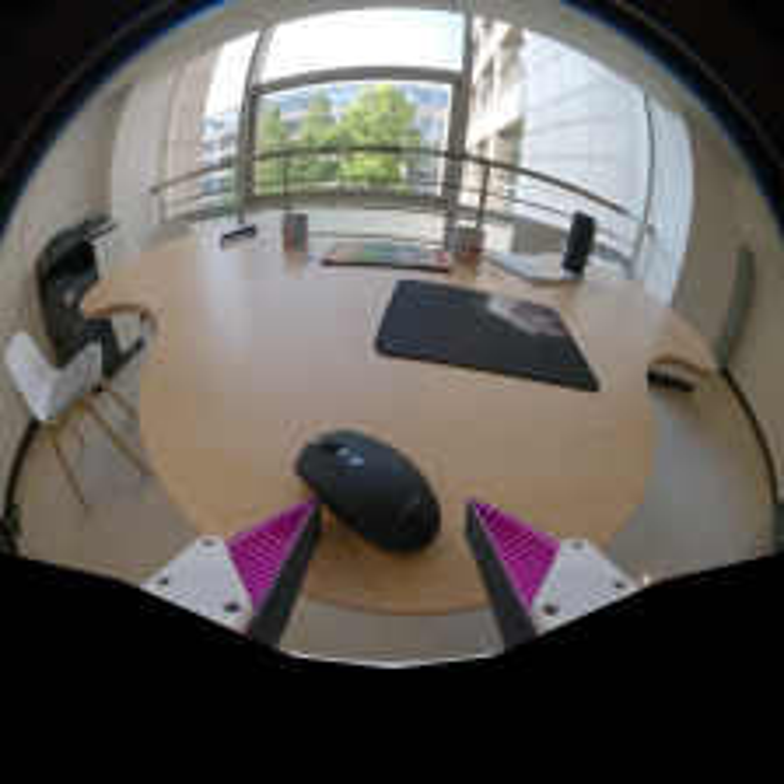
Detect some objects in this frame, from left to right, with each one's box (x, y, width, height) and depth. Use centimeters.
- white chair: [140, 220, 52, 32], 117.6 cm
- printed cup: [280, 214, 28, 31], 67.0 cm
- black computer mouse: [294, 430, 147, 123], 18.0 cm
- colorful book: [322, 242, 130, 31], 63.2 cm
- black mouse pad: [374, 280, 224, 112], 40.9 cm
- printed cup: [452, 228, 34, 34], 63.2 cm
- white chair: [511, 217, 56, 39], 138.9 cm
- black speaker: [564, 210, 31, 66], 70.5 cm

